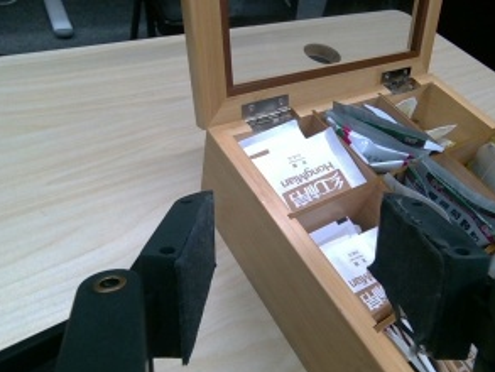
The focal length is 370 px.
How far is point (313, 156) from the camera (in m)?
0.240
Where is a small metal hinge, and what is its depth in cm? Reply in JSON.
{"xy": [266, 114], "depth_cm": 25.0}
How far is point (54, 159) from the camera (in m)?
0.284
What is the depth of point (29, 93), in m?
0.326
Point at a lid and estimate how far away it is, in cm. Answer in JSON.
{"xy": [310, 49], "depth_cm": 27.3}
